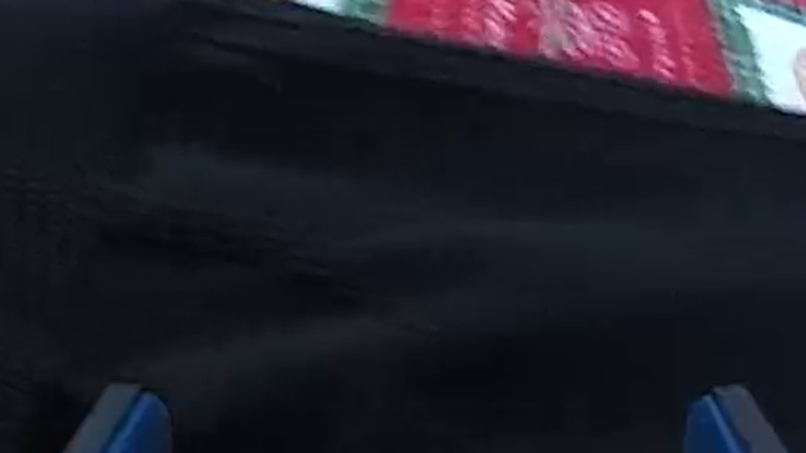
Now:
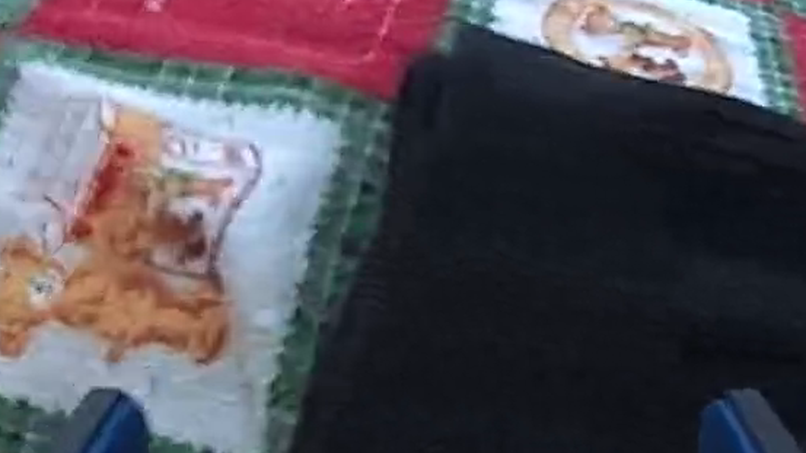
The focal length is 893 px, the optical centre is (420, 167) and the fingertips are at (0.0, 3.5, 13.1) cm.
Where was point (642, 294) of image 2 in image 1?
[79, 187]
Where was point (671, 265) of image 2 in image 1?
[132, 159]
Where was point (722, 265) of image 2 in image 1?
[197, 158]
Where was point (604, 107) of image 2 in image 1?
[69, 7]
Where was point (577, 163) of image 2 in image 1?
[24, 63]
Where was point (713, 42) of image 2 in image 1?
out of view
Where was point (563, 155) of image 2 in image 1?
[10, 56]
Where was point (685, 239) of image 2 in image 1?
[157, 133]
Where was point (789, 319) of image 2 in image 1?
[257, 211]
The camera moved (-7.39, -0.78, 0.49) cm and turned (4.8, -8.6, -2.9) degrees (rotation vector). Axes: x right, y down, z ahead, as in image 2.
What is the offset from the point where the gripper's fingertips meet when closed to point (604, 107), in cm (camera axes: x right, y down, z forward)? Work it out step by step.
In image 1: (69, 7)
Lens distortion: significant, but it mostly cancels in the depth
Without the rotation = (69, 7) rotated by (-4.8, 8.6, 2.9) degrees = (225, 75)
Shift in x = 225 - 604 = -379 px
Pixels from centre = 225 - 420 = -195 px
Depth = (focal length × move right - pixels from centre × move ahead) / shift = (893 × (-7.39) - (-195) × 0.49) / (-379) = (-6599.27 - (-95.55)) / (-379) = -6503.72 / (-379) = 17.2 cm
Right of the camera = (x - centre x) × depth / focal length = (604 - 420) × 17.2 / 893 = 3.5 cm
Down from the camera = (y - centre y) × depth / focal length = (107 - 167) × 17.2 / 893 = -1.2 cm
Offset = (right, down, depth) - fingertips = (3.5, -1.2, 17.2) - (0.0, 3.5, 13.1) = (3.5, -4.7, 4.1) cm
Is that point where the fingertips would close? no
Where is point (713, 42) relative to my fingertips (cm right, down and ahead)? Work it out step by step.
In image 1: out of view, so can't triangulate
Estimated depth ≈ 23.5 cm
Right of the camera ≈ 8.1 cm
Down from the camera ≈ -3.4 cm
Offset = (right, down, depth) - fingertips = (8.1, -3.4, 23.5) - (0.0, 3.5, 13.1) = (8.1, -6.9, 10.4) cm
Is that point where the fingertips would close? no
